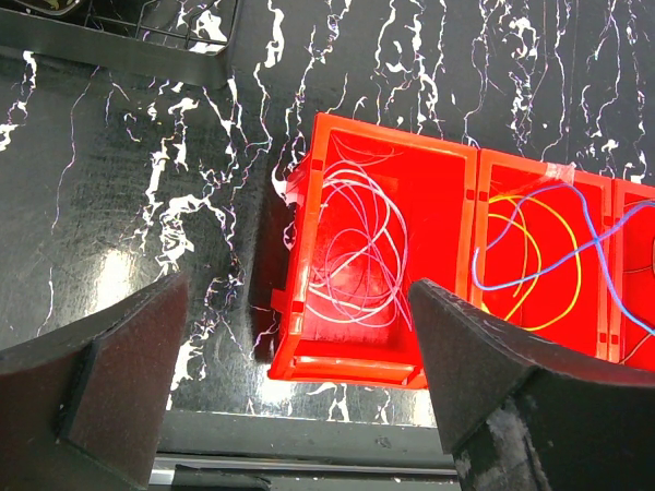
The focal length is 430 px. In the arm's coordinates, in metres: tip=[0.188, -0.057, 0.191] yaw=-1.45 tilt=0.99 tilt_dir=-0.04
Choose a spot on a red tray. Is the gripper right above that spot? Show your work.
Red tray: at (426, 174)
Where the gripper would land: (245, 280)
Gap right in the image ≈ 0.134 m
Gap up in the image ≈ 0.085 m
Image right, in the arm's axes = (cos(yaw), sin(yaw)) = (cos(-1.45), sin(-1.45)) = (0.121, -0.993)
Image up, in the arm's axes = (-sin(yaw), cos(yaw)) = (0.993, 0.121)
Move = gap right · image right + gap up · image up = 0.134 · (0.121, -0.993) + 0.085 · (0.993, 0.121) = (0.101, -0.123) m
Target = tip + move = (0.188, -0.057) + (0.101, -0.123) = (0.289, -0.180) m
Length of the move = √(0.101² + (-0.123)²) = 0.159 m
Lined up (within 0.02 m)? 0.159 ≥ 0.02, so no
